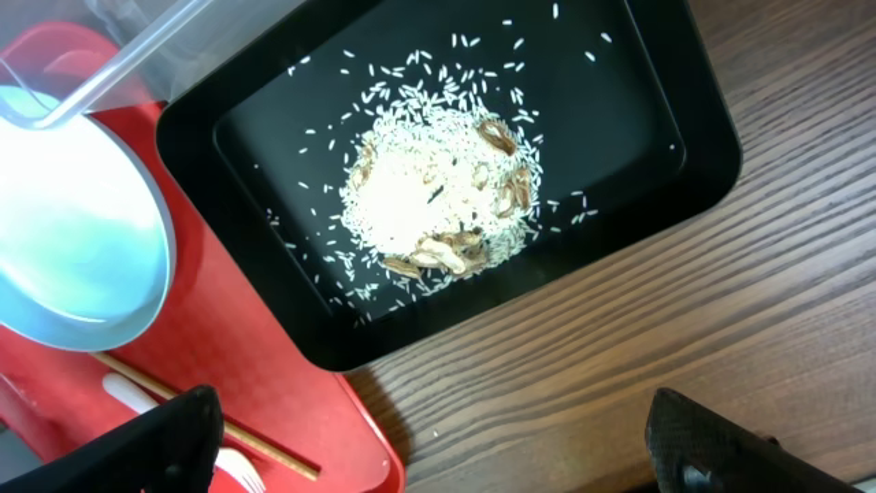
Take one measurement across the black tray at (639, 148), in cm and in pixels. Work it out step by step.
Actual span ~ 27.0 cm
Opposite edges: (219, 235), (693, 24)
Apparent span = sqrt((693 - 219)**2 + (235 - 24)**2) = 519 px
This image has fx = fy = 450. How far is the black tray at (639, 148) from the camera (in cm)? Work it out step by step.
Depth = focal length * actual span / apparent span = 450 * 27.0 / 519 = 23.4 cm
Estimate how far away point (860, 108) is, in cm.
23.7
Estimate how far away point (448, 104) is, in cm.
25.6
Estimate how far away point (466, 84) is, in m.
0.252
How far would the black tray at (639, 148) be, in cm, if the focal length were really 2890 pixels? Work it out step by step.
Depth = focal length * actual span / apparent span = 2890 * 27.0 / 519 = 150.3 cm
